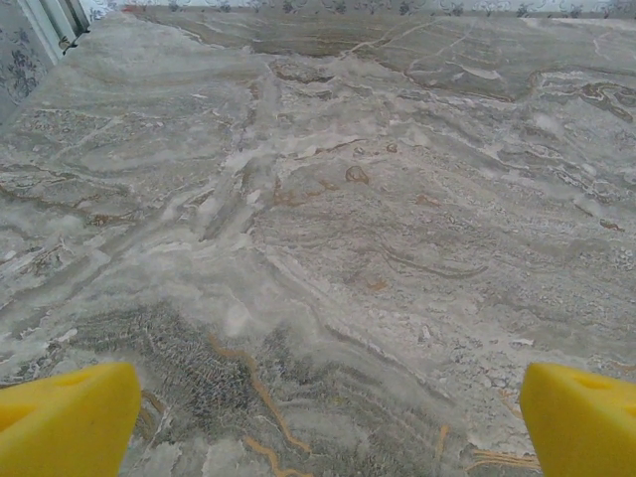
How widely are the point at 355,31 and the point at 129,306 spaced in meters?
0.299

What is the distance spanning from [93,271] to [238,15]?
0.292m

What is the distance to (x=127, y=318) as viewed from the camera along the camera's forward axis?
0.174 m

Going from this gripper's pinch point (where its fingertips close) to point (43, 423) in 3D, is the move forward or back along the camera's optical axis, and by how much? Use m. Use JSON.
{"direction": "back", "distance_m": 0.029}

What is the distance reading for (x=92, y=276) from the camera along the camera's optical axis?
0.188 metres

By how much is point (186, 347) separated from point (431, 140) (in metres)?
0.189

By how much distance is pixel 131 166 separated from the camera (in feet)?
0.775

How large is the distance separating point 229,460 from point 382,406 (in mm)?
60

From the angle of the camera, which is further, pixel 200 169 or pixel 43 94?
pixel 43 94

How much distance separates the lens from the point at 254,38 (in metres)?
0.339

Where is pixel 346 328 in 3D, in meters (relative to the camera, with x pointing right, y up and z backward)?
(0.010, -0.039, -0.171)

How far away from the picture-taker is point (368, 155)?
0.241 meters

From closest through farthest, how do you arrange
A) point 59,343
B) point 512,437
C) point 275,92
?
point 512,437, point 59,343, point 275,92

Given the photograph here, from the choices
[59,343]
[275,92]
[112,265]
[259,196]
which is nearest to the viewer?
[59,343]

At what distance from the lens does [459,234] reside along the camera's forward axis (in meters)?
0.203

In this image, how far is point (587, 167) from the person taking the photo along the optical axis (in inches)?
9.25

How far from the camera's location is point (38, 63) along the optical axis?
14.93 inches

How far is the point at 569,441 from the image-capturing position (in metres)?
0.076

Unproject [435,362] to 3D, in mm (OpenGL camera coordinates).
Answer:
(47, -51, -161)

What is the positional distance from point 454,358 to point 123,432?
0.125 meters

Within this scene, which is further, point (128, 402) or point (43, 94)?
point (43, 94)

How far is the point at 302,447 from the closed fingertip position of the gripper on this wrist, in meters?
0.064

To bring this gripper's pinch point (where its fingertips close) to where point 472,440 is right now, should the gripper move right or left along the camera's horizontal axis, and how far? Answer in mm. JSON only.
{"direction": "right", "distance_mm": 54}

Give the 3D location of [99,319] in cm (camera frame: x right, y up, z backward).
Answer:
(-10.0, -3.6, -17.3)

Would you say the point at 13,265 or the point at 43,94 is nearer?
the point at 13,265

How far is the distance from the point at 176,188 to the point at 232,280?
7.5cm

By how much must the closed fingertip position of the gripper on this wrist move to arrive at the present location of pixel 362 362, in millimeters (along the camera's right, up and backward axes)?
(15, -16, -69)
